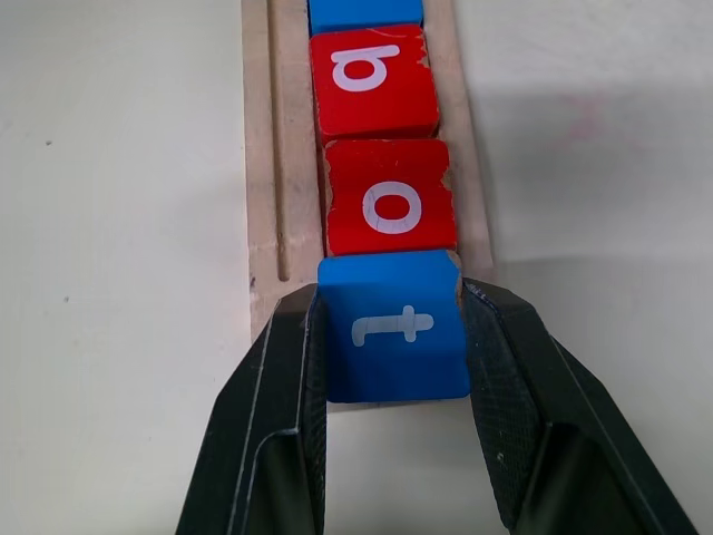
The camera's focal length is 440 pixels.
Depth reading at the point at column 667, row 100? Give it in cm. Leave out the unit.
14.5
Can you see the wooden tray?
yes
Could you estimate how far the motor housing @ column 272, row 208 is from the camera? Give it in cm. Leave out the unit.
not in frame
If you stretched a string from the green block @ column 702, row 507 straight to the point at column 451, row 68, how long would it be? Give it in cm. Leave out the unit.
not in view
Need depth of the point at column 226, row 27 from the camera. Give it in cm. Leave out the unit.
14.6
